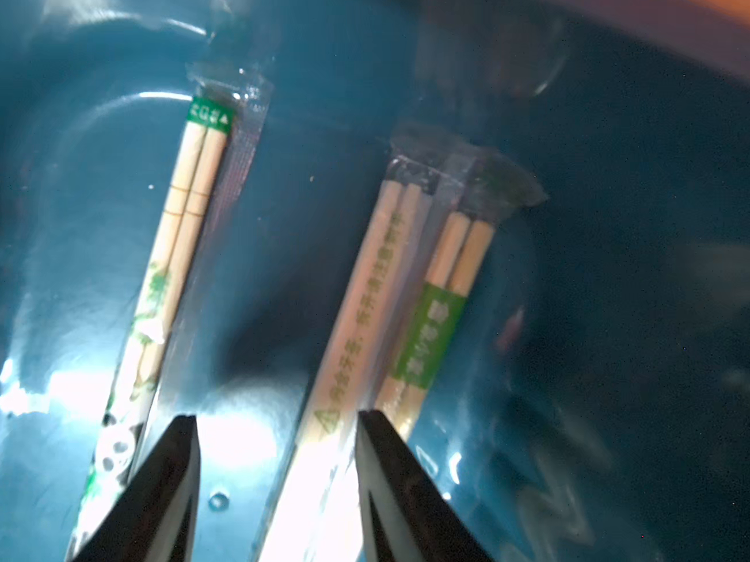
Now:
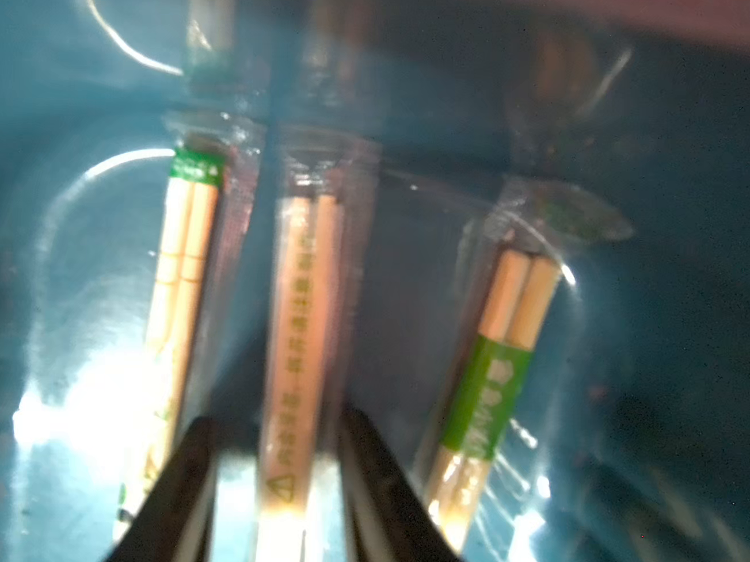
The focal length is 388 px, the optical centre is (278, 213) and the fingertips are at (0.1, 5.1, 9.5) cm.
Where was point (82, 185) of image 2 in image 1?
[95, 118]
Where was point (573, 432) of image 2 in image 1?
[492, 367]
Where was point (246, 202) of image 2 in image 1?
[248, 152]
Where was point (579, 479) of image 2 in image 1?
[493, 403]
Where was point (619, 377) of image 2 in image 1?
[530, 320]
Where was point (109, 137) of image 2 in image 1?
[125, 77]
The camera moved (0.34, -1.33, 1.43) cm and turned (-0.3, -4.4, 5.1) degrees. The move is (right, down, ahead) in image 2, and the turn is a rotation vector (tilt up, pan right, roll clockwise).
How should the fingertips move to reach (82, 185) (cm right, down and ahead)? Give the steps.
Same point in image 1: (95, 118)
Lens distortion: small, but non-square pixels can throw off triangulation
Estimated depth ~ 8.7 cm
Right of the camera = (x - centre x) * depth / focal length = (82 - 278) * 8.7 / 388 = -4.4 cm
Down from the camera = (y - centre y) * depth / focal length = (185 - 213) * 8.7 / 388 = -0.6 cm
From the fingertips = (right, down, depth) - fingertips = (-4.4, -0.6, 8.7) - (0.1, 5.1, 9.5) = (-4.5, -5.7, -0.8) cm
Between the fingers? no
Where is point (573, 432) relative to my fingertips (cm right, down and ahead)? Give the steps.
Same point in image 1: (492, 367)
Lens distortion: small
With the camera's turn undone = (492, 367) rotated by (0.3, 4.4, -5.1) degrees = (546, 350)
Disparity in y = 350 - 432 = -82 px
Pixels from centre = 350 - 213 = 137 px
Depth = (focal length * move down - pixels from centre * move ahead) / disparity = (388 * (-1.33) - 137 * 1.43) / (-82) = (-516.04 - 195.91) / (-82) = -711.95 / (-82) = 8.7 cm
Right of the camera ~ 6.6 cm
Down from the camera ~ 4.6 cm
From the fingertips = (right, down, depth) - fingertips = (6.6, 4.6, 8.7) - (0.1, 5.1, 9.5) = (6.5, -0.5, -0.8) cm
Between the fingers? no
